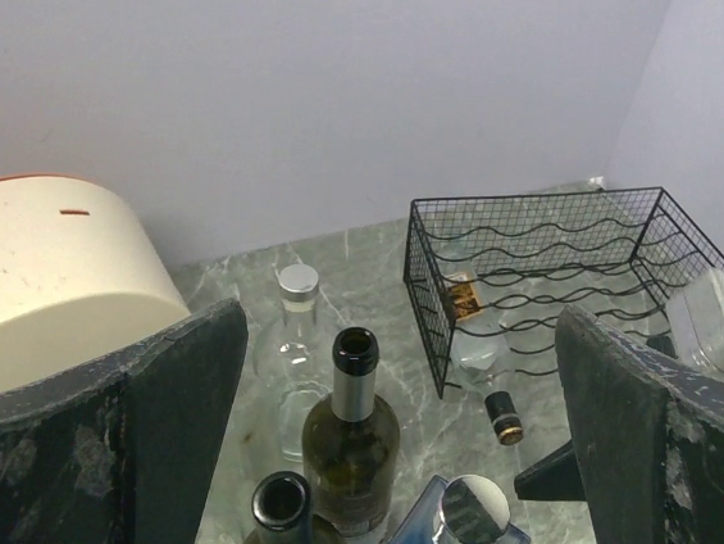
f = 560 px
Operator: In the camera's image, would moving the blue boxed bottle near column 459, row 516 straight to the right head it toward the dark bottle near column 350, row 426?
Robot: no
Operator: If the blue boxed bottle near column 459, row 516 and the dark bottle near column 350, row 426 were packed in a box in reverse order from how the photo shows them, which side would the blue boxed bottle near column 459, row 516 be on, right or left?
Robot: left
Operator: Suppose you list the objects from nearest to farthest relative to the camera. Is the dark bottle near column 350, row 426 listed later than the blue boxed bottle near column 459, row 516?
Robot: yes
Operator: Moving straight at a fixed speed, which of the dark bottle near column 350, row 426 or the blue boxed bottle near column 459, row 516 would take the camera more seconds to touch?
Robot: the dark bottle
